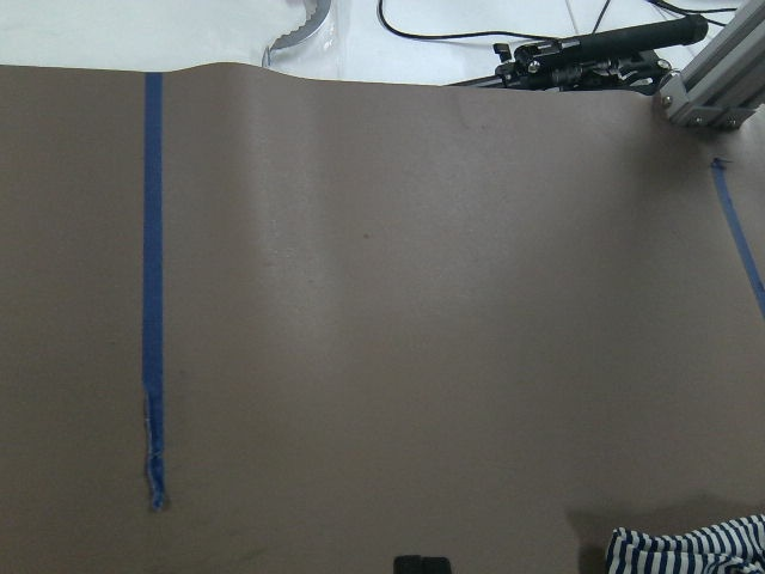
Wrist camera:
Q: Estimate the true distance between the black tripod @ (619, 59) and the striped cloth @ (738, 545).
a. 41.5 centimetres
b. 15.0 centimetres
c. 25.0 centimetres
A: a
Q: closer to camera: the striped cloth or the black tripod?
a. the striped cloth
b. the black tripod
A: a
